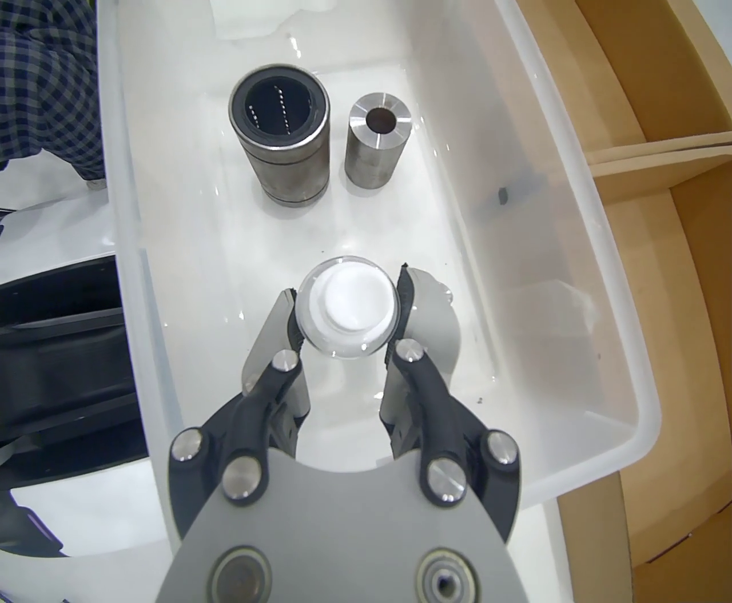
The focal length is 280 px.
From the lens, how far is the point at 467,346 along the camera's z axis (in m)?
0.204

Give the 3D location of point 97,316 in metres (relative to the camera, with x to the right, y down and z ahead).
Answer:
(-0.472, 0.052, 0.482)

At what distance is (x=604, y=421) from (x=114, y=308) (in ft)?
2.382

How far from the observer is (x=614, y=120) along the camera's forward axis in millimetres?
231

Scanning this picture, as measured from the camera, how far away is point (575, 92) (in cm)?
23.1

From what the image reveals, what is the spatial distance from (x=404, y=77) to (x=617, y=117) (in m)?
0.208

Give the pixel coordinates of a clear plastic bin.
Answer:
[577,240]

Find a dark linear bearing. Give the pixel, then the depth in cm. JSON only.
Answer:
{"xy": [282, 137], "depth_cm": 13.7}

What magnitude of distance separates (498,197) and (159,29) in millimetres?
232

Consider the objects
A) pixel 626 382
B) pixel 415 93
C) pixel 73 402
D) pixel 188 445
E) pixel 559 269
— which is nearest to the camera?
pixel 188 445

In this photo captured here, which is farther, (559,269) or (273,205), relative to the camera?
(273,205)

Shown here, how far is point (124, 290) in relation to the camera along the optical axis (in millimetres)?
94

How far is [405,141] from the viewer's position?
0.162 meters

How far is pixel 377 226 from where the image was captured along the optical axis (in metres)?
0.208

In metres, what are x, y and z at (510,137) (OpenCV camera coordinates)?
(0.085, -0.082, 0.142)

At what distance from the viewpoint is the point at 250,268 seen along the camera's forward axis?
0.648 ft

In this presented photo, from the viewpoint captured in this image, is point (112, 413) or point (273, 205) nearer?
point (273, 205)

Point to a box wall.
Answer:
(657, 154)

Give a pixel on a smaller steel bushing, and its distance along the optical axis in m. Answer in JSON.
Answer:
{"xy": [378, 139], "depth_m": 0.160}

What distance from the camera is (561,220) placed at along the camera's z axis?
0.410 feet

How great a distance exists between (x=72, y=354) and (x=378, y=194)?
58.3cm
